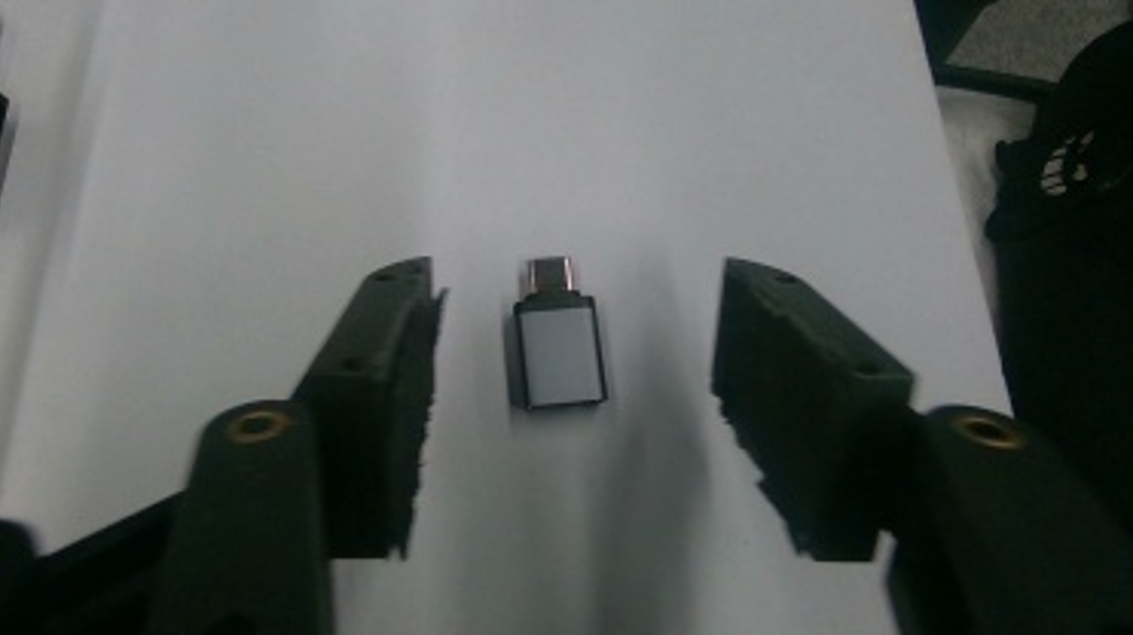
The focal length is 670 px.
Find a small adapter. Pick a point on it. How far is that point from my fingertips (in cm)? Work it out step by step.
Where the fingertips would meet: pixel (575, 312), depth ≈ 11.4 cm
Small adapter: pixel (557, 325), depth ≈ 11.5 cm
Forward = object depth - fingertip depth = 11.5 - 11.4 = 0.1 cm
Right of the fingertips ≈ -0.3 cm
Down from the fingertips ≈ 0.2 cm
Total distance = √(forward² + right² + down²) = √(0.1² + (-0.3)² + 0.2²) = 0.4 cm
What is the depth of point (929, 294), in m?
0.126
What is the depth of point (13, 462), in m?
0.113
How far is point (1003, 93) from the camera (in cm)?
30.2
